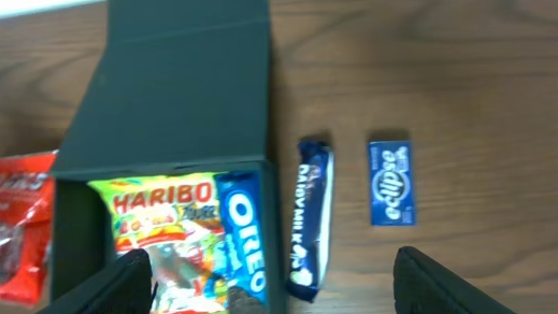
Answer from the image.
> If we want the gripper closer to the red packet at pixel column 14, row 233, do we nudge it right or left? Format: JSON
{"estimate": "left"}
> Would a person carrying the blue packet at pixel column 310, row 237 over to the red packet at pixel column 14, row 233 have to move it toward the right or the left side of the photo? Format: JSON
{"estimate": "left"}
